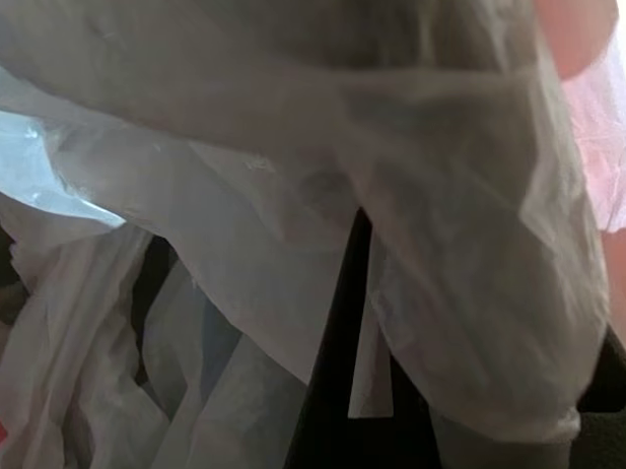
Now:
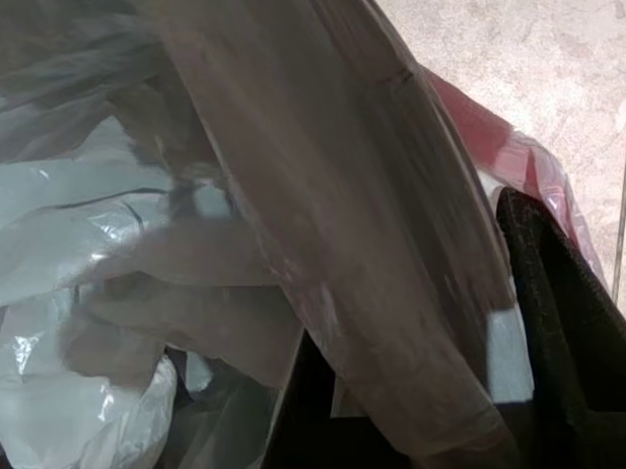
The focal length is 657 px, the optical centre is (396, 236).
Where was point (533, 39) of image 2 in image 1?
out of view
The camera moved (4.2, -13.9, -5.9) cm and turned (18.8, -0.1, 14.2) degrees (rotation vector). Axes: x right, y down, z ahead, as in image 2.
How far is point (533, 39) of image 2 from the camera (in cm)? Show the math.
Match in image 1: out of view, so can't triangulate
Depth ≈ 29.8 cm
